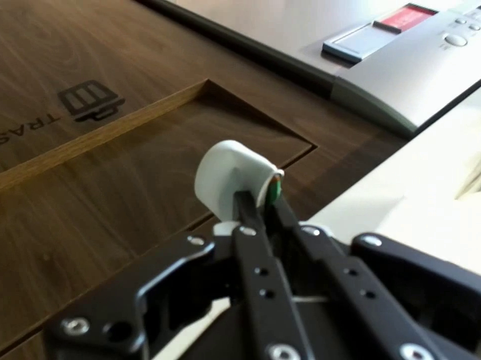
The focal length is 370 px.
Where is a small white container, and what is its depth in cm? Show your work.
Pixel: (223, 172)
Opposite edges: (209, 210), (256, 153)
Size in the image = √((256 − 209)² + (210 − 153)²) = 74 px
Actual size ≈ 3.5 cm
Distance = focal length × actual size ÷ size in the image = 370 × 3.5 ÷ 74 = 17.5 cm
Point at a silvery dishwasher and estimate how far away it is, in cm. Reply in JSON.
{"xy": [398, 79], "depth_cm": 35.7}
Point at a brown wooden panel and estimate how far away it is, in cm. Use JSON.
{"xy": [42, 225], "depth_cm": 29.4}
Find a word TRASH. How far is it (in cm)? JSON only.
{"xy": [16, 132], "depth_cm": 36.4}
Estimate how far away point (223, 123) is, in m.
0.37
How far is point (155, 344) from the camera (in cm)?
10.0
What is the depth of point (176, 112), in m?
0.40
